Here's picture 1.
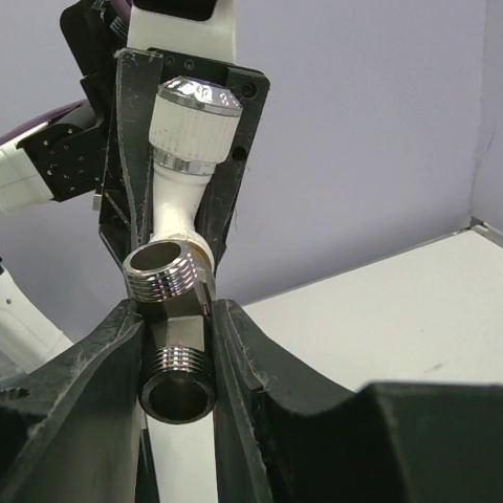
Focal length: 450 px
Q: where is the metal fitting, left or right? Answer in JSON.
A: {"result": "left"}
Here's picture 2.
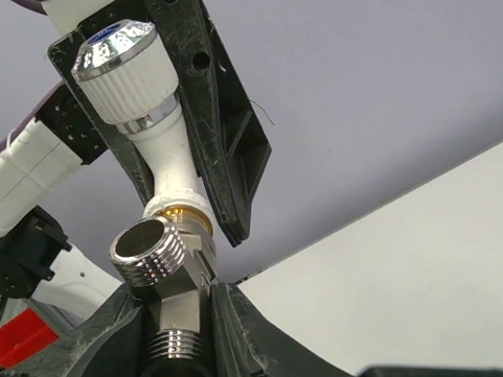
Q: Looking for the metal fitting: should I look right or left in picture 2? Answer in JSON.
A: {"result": "left"}
